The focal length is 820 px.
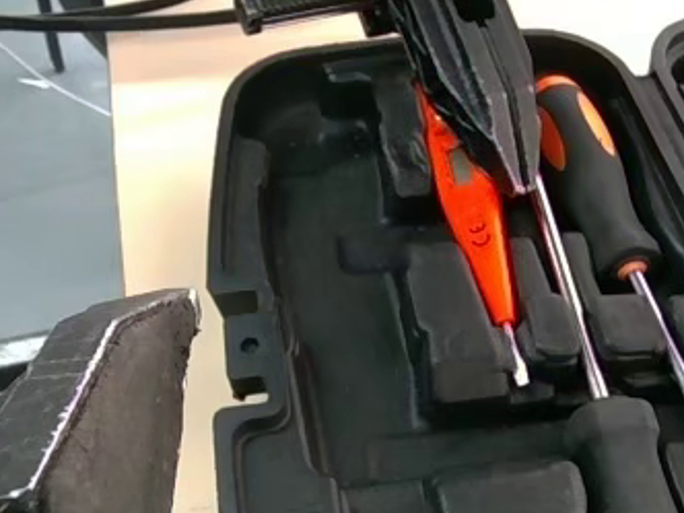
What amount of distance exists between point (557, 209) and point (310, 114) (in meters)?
0.092

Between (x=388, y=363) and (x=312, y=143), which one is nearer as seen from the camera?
(x=388, y=363)

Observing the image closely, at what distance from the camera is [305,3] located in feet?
0.825

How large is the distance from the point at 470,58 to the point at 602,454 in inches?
4.62

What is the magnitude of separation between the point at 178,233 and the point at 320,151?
0.055 m

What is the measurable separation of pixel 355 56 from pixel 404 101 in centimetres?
2.5

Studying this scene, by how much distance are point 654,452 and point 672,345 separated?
0.119ft

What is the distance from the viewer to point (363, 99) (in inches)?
11.26

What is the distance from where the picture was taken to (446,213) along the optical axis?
0.250 metres

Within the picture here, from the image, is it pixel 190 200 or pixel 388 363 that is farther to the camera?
pixel 190 200

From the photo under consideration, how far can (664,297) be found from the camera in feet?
0.762

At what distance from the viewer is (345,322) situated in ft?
0.795

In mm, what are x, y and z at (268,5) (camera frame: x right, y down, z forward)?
(-21, -74, 247)

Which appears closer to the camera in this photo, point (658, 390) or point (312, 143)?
point (658, 390)

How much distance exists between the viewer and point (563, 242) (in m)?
0.243

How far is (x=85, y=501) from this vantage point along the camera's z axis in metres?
0.066

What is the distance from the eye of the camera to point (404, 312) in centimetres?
23.5

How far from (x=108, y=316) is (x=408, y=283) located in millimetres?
153

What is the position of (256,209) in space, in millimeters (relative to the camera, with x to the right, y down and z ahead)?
(-25, -14, 245)

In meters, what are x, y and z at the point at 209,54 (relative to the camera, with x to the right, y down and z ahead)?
(-0.052, -0.081, 0.334)

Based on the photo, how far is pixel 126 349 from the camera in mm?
79
